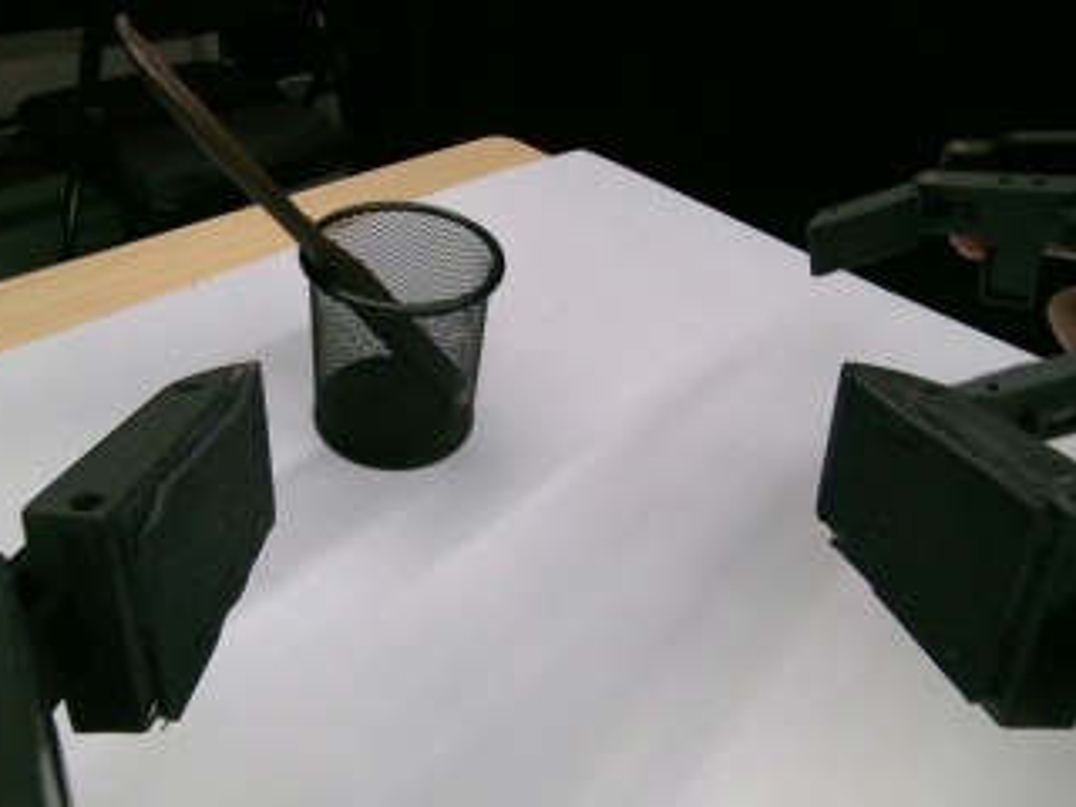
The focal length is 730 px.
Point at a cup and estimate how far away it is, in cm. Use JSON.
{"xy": [398, 327], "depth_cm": 30.1}
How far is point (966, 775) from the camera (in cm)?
27.9
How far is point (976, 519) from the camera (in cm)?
7.7
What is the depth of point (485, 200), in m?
0.581
